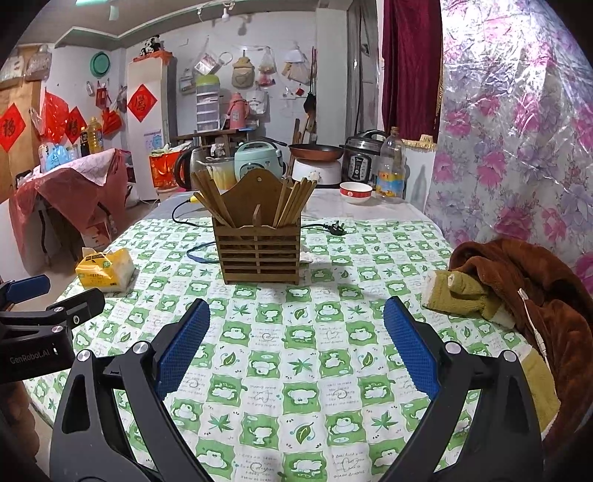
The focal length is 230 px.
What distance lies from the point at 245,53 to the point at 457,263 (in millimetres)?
2667

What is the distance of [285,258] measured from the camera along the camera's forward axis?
39.2cm

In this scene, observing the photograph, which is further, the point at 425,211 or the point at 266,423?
the point at 425,211

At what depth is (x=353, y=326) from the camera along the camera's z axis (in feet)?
1.057

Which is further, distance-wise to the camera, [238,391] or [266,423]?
[238,391]

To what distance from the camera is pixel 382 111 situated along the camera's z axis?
1002 millimetres

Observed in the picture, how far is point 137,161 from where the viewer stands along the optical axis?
207.3 centimetres

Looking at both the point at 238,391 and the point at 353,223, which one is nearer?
the point at 238,391

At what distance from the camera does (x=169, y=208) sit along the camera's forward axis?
2.496ft

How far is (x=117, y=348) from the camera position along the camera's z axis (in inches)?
9.62

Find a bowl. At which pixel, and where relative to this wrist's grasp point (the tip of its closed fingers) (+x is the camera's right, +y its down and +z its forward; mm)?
(355,192), offset (201, -192, 632)

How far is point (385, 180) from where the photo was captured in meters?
0.798

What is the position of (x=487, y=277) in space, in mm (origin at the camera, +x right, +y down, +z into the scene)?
(275, 58, 239)

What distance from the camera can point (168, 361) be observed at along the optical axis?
0.207ft

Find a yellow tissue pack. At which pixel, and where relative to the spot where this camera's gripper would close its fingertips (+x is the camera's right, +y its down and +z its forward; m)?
(105, 268), offset (-0.379, 0.025, 0.201)

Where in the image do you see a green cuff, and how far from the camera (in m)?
(456, 299), 0.313 m

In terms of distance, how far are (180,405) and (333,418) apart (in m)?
0.185

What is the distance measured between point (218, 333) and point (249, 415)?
139 millimetres

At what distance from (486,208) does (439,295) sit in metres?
0.339

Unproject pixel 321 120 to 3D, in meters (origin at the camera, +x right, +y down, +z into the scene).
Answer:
(0.253, -1.197, 2.112)

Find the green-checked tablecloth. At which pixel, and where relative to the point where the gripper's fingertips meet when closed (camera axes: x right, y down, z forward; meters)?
(296, 356), offset (-0.002, 0.123, 0.149)

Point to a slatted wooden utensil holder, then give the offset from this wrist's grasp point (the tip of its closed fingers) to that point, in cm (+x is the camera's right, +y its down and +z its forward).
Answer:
(259, 252), offset (-6.5, -1.1, 25.3)
